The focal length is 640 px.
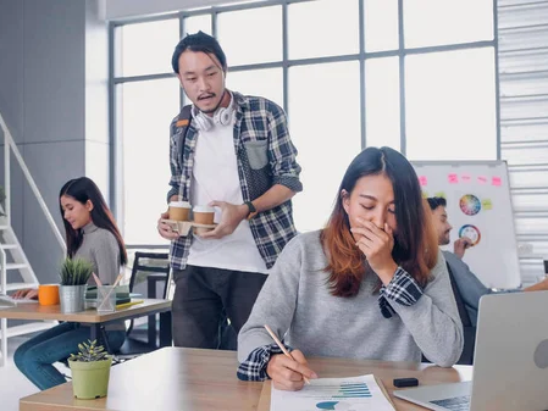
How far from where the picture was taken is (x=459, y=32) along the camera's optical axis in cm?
538

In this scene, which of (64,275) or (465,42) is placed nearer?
(64,275)

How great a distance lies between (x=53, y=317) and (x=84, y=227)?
86 cm

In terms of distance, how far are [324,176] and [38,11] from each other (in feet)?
10.6

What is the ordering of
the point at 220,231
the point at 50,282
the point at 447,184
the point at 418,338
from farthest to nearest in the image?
the point at 50,282 → the point at 447,184 → the point at 220,231 → the point at 418,338

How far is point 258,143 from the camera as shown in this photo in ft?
7.75

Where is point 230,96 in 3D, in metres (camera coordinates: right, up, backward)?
(-0.16, 0.41, -2.40)

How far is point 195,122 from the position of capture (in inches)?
94.6

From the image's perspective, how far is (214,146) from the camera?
240 centimetres

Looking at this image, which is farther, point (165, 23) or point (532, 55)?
point (165, 23)

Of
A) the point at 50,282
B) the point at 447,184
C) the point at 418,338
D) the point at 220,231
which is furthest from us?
the point at 50,282

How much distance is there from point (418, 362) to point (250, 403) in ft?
1.75

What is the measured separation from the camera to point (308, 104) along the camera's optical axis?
19.2ft

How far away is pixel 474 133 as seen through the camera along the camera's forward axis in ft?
17.4

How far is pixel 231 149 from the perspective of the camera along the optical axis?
7.82 feet

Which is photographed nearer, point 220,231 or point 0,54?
point 220,231

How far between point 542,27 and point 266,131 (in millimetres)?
3488

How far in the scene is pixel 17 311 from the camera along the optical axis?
250 centimetres

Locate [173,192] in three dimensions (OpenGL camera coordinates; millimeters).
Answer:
(-385, 52, -2466)

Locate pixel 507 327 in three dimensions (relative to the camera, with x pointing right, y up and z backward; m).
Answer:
(0.38, -0.20, -1.05)

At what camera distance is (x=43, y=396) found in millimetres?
1226

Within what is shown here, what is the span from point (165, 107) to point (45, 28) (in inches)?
54.5

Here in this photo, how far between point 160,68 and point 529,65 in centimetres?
336
